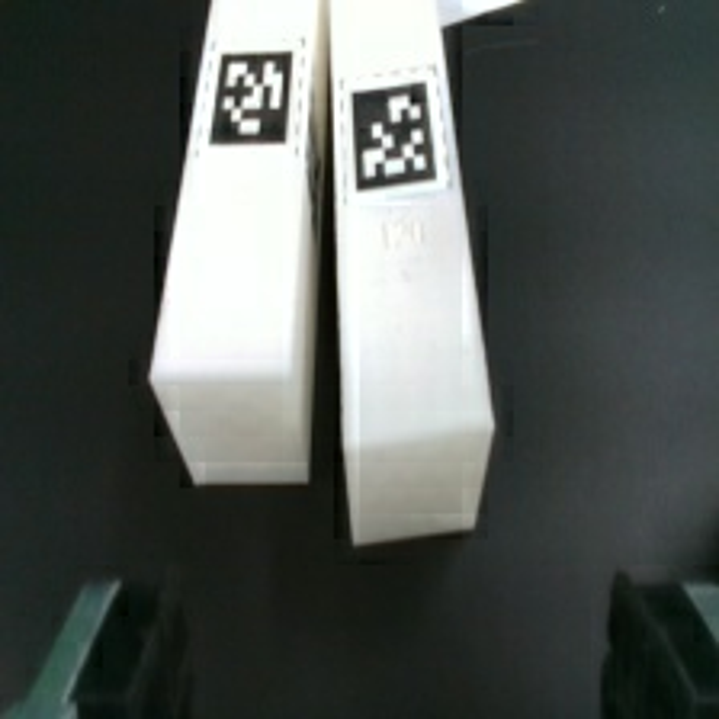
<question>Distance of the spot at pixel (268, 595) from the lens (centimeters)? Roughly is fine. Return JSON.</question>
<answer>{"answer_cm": 13}</answer>
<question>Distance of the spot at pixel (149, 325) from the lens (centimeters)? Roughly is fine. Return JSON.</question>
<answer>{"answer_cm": 15}</answer>
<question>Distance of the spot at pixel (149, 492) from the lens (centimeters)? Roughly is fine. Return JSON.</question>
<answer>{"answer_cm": 14}</answer>
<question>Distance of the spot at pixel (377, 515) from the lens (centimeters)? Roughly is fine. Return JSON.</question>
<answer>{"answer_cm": 12}</answer>
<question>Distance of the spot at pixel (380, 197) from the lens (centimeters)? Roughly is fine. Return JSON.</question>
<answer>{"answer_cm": 12}</answer>
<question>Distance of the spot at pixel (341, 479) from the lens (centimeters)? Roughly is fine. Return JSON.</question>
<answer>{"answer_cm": 13}</answer>
